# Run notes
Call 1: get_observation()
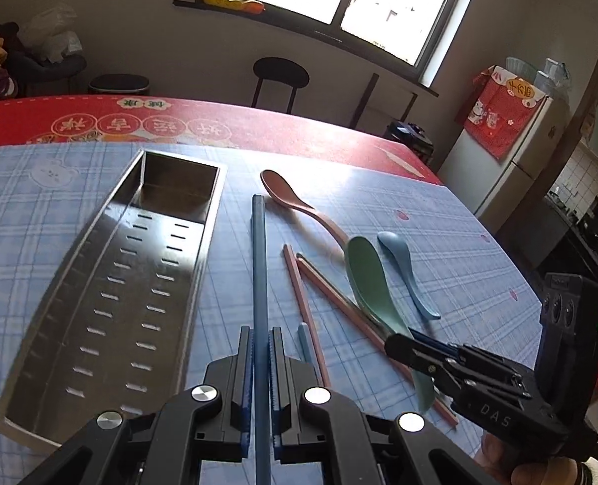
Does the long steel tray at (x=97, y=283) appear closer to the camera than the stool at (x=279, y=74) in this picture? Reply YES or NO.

YES

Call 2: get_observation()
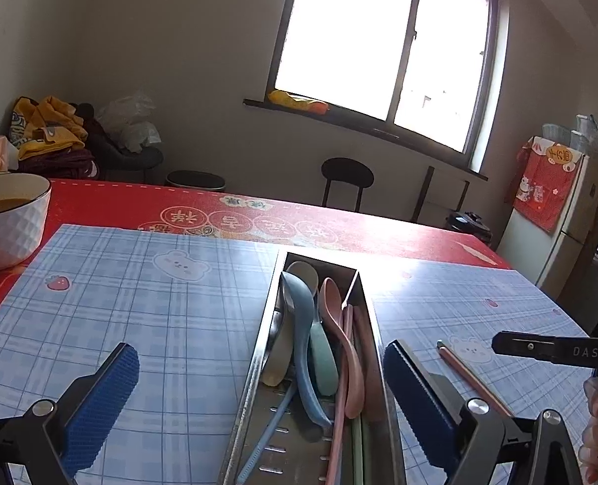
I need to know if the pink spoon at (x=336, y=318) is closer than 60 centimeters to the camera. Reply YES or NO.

YES

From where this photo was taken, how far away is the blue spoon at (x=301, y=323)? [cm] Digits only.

23.8

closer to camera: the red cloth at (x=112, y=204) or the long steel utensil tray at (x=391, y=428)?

long steel utensil tray

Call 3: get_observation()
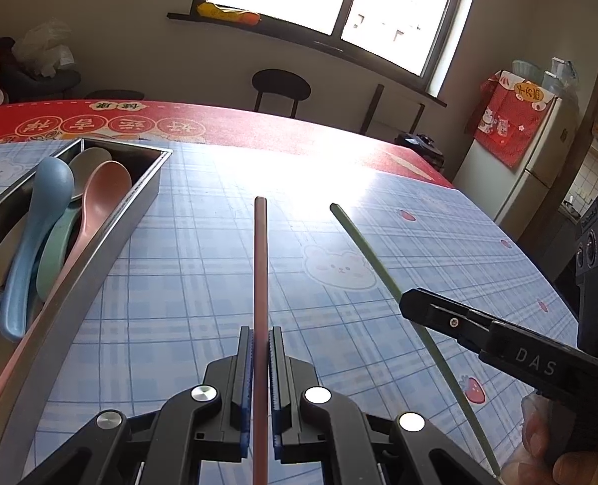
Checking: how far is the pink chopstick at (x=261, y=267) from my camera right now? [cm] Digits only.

14.7

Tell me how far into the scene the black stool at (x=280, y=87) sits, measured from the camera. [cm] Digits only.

114.7

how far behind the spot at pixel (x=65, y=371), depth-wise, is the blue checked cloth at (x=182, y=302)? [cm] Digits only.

6.2

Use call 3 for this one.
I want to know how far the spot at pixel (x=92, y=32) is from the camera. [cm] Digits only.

75.0

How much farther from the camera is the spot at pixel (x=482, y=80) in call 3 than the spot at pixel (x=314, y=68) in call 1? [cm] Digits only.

24.1

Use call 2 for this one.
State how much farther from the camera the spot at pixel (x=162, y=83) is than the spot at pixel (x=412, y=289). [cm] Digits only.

60.1

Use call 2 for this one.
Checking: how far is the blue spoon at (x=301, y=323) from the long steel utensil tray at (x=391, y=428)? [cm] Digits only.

11.1

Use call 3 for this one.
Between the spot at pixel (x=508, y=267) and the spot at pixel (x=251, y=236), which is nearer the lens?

spot at pixel (x=251, y=236)

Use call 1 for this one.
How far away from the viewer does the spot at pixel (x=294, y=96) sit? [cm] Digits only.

125.4

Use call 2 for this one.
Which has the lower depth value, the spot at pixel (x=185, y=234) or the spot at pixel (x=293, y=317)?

spot at pixel (x=293, y=317)

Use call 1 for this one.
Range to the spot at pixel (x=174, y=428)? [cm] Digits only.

6.0

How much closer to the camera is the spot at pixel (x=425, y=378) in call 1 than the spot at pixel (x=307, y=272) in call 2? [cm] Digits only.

12.1

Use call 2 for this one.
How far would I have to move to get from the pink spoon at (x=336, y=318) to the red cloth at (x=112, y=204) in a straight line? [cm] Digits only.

38.1

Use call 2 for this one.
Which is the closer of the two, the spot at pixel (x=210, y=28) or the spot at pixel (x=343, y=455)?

spot at pixel (x=343, y=455)

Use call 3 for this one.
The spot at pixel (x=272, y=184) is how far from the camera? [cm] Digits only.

33.4

